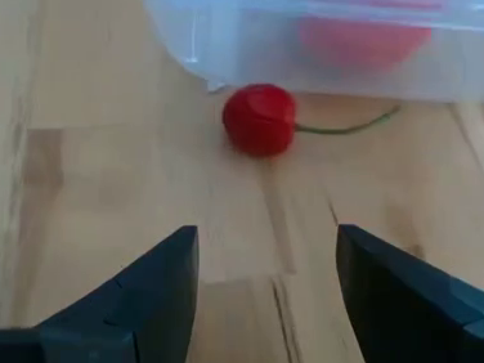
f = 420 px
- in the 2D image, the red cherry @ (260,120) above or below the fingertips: above
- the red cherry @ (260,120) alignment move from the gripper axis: left: 1 mm / up: 22 mm
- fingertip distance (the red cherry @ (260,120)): 50 mm
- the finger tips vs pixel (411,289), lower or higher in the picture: higher
